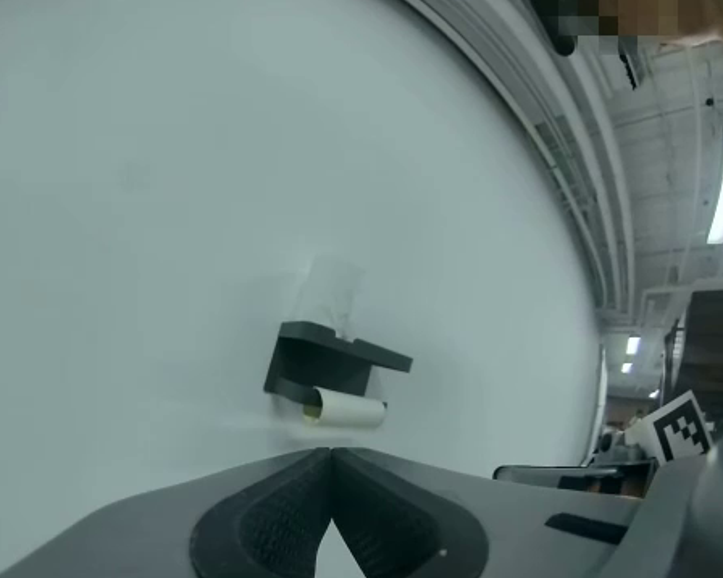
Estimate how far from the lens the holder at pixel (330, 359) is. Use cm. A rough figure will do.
34 cm.
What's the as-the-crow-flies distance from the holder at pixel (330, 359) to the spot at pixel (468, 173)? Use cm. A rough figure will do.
67 cm.
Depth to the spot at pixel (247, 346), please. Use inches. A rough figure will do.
11 in.
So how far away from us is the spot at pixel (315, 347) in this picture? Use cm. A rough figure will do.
33 cm.
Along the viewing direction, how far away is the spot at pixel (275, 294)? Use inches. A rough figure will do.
12 in.
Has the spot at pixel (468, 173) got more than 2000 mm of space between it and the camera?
No.
